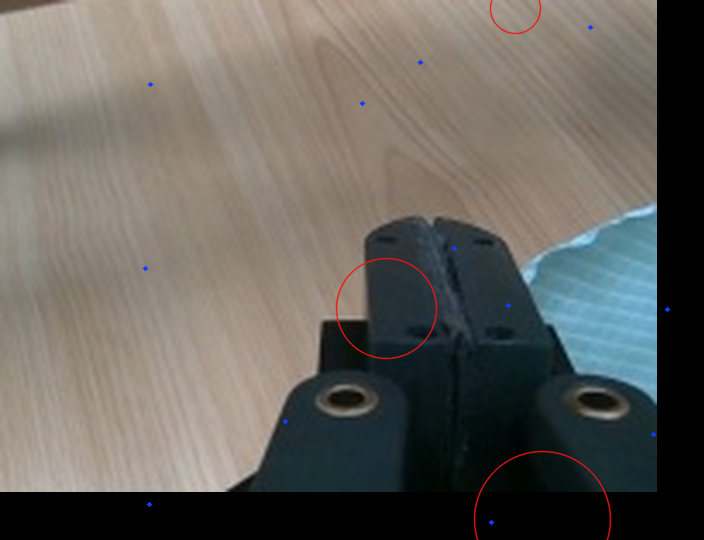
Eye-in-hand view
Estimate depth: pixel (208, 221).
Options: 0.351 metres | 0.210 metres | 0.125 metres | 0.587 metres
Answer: 0.210 metres
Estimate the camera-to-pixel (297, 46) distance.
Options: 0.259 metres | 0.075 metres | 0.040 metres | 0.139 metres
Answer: 0.259 metres
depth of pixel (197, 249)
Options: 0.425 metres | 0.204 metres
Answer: 0.204 metres
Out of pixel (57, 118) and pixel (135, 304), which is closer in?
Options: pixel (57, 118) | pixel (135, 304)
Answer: pixel (135, 304)
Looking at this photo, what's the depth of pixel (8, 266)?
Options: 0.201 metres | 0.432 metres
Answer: 0.201 metres
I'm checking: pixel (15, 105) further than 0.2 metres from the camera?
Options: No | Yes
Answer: Yes
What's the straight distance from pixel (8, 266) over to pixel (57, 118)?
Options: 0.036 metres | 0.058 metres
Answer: 0.058 metres
